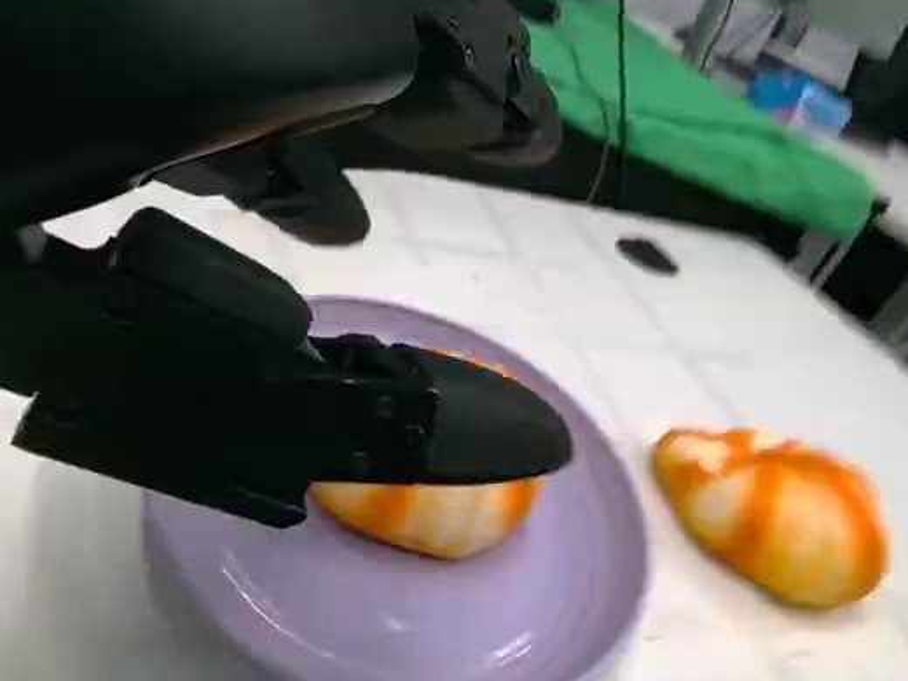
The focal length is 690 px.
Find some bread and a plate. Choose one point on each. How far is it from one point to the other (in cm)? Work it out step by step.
Bread: at (430, 514), depth ≈ 24.3 cm
Plate: at (557, 598), depth ≈ 25.6 cm
Gap across the image ≈ 6.0 cm
Depth gap = 25.6 - 24.3 = 1.3 cm
Total distance = √(gap across the image² + depth gap²) = √(6.0² + 1.3²) = 6.1 cm
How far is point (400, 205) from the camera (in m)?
0.517
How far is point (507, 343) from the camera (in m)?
0.404
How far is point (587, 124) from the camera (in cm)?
59.8
